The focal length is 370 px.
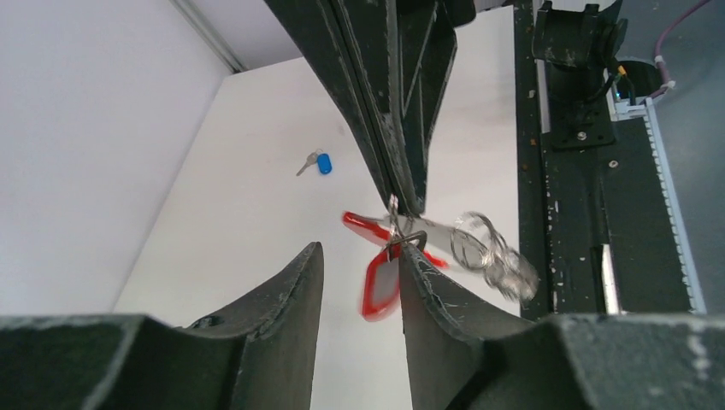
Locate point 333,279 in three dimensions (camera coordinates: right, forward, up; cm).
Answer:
(-4.6, 53.4, -10.7)

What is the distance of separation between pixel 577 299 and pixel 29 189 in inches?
31.48

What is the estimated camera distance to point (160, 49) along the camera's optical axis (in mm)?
800

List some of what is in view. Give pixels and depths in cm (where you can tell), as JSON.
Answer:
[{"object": "table", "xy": [257, 196], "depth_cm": 68.0}, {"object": "blue-tag key", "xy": [321, 163], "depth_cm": 64.5}, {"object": "keyring", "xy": [483, 251]}]

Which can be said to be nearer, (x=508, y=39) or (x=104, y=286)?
(x=508, y=39)

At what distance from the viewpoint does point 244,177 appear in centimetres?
72.3

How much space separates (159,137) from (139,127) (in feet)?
0.153

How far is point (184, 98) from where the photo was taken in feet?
2.799

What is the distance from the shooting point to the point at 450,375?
0.201 feet

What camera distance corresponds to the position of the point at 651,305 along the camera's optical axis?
362mm

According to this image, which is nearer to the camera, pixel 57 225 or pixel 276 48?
pixel 57 225

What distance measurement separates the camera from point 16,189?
1.865 ft

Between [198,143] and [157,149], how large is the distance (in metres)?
0.091

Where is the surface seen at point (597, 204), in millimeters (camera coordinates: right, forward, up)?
(275, 432, 2)

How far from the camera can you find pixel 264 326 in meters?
0.068

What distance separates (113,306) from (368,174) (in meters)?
0.550

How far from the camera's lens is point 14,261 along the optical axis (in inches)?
22.18

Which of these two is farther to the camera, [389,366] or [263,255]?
[263,255]
